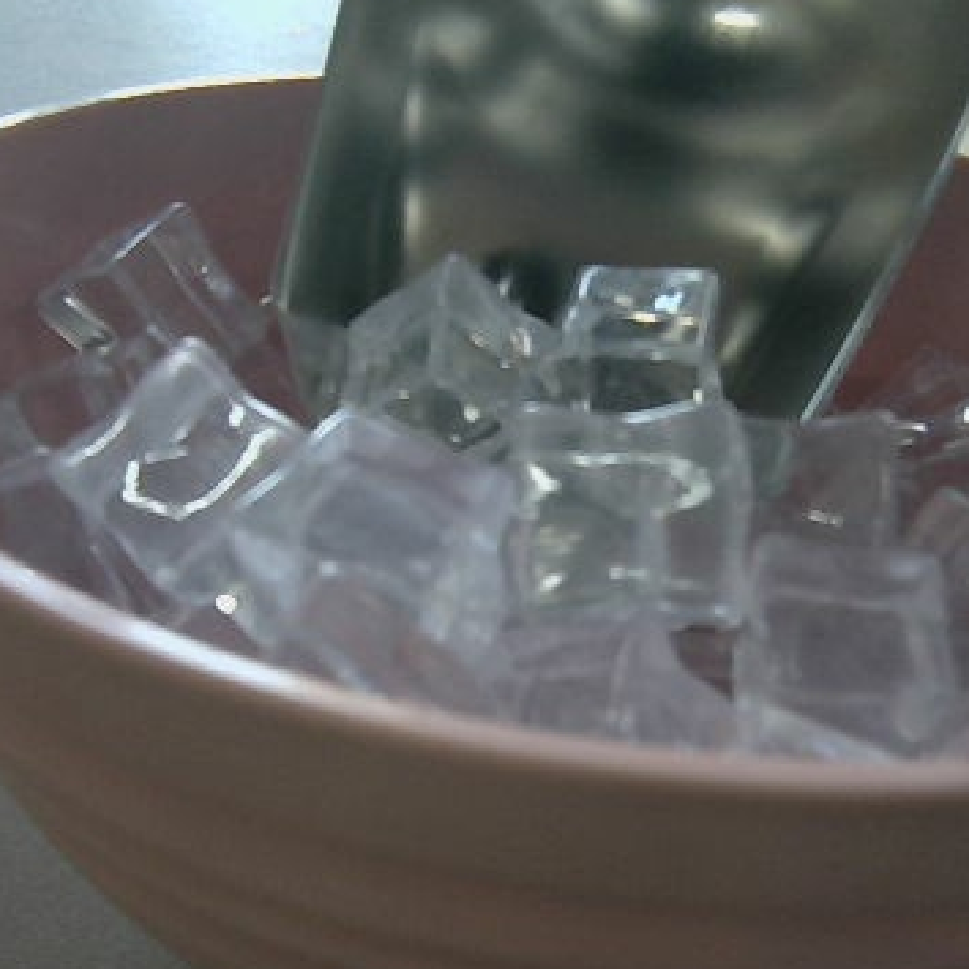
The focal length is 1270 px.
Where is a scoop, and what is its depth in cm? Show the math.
Position in the image: (749, 118)
Endpoints: (326, 74), (933, 201)
Span in the image = √((933 - 326)² + (201 - 74)²) = 620 px
True span ≈ 10.3 cm
Depth = focal length × true span / span in the image = 1270 × 10.3 / 620 = 21.1 cm
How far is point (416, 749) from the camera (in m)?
0.091
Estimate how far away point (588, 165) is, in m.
0.223
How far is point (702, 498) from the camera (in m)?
0.171
